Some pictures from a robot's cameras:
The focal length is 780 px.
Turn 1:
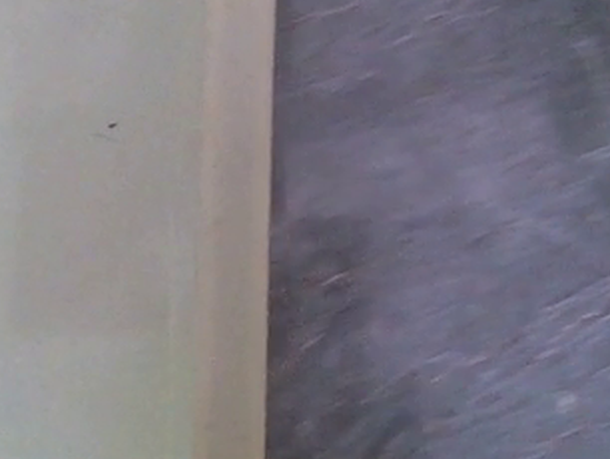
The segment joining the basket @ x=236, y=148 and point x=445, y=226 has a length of 3 inches.
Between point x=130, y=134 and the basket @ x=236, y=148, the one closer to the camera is the basket @ x=236, y=148.
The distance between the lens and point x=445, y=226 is 6 inches.
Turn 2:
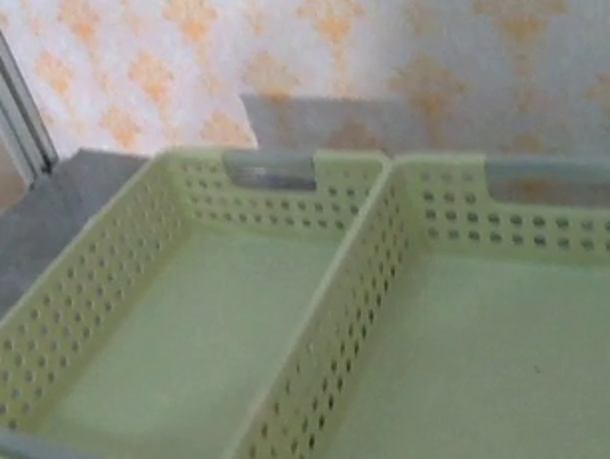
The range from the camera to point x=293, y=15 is 24 inches.
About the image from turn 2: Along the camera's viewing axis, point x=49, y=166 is 36 inches out.
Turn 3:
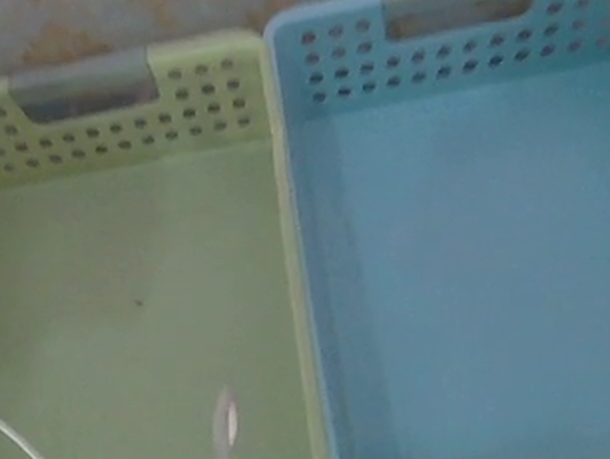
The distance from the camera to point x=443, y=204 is 17 inches.
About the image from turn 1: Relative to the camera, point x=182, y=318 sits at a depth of 6 inches.
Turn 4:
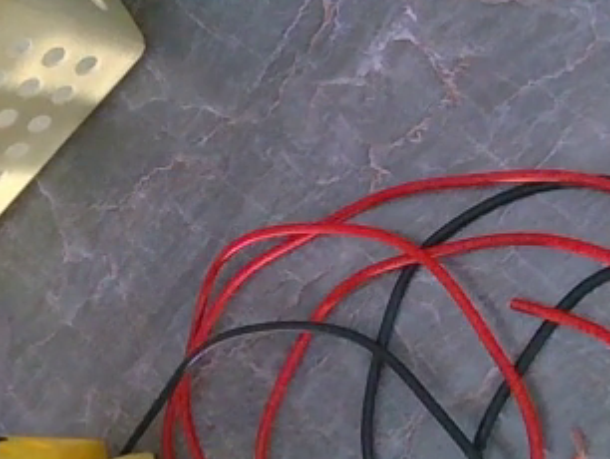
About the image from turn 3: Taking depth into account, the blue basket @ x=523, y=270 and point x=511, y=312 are 1 inch apart.
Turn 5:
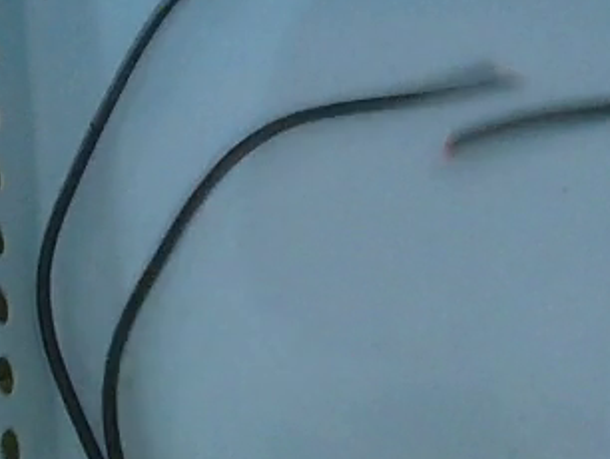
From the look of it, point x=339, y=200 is 7 inches from the camera.
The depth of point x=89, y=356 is 7 inches.
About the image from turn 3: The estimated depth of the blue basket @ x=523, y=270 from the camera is 16 inches.
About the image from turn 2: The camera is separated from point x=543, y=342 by 20 inches.
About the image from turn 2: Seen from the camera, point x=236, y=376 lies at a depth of 21 inches.
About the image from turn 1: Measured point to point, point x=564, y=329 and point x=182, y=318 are 3 inches apart.
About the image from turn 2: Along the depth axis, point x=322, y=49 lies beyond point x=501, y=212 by 3 inches.
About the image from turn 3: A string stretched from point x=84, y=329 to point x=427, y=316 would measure 7 inches.
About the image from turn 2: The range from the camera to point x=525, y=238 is 21 inches.
